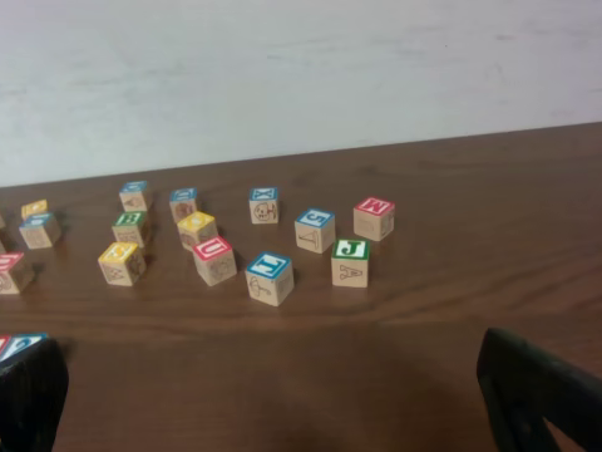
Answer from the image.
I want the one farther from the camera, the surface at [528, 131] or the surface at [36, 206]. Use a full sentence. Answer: Between the surface at [36, 206] and the surface at [528, 131], the one that lies farther from the camera is the surface at [528, 131].
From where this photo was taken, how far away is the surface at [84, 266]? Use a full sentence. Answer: The z-distance from the camera to the surface at [84, 266] is 41.3 cm.
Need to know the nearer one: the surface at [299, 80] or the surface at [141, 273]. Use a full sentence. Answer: Between the surface at [299, 80] and the surface at [141, 273], the lens is nearest to the surface at [141, 273].
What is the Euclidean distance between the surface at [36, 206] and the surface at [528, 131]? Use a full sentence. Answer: The estimated distance from the surface at [528, 131] to the surface at [36, 206] is 68.1 cm.
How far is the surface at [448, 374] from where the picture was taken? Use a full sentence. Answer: The surface at [448, 374] has a depth from the camera of 28.0 cm.
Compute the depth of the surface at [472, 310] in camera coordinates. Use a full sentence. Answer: Looking through the camera, the surface at [472, 310] is about 32.8 cm away.
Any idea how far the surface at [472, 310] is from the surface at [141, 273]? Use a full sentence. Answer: Measured point to point, the surface at [472, 310] and the surface at [141, 273] are 29.8 cm apart.
